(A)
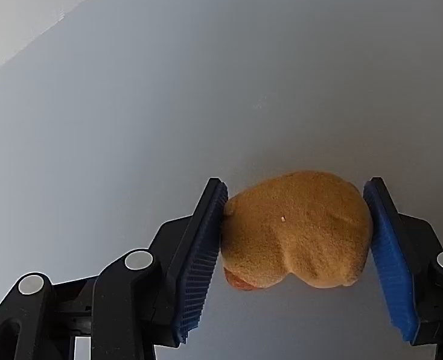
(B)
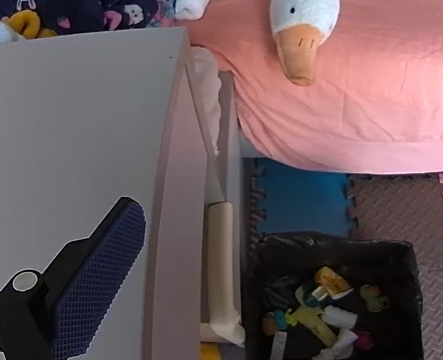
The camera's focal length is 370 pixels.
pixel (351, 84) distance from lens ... 696 mm
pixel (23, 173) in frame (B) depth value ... 243 mm
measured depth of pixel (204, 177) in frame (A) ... 146 mm
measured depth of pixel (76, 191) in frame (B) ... 232 mm
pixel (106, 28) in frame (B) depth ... 493 mm
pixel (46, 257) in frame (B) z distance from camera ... 212 mm
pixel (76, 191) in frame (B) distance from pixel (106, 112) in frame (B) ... 65 mm
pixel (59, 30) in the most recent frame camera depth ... 465 mm
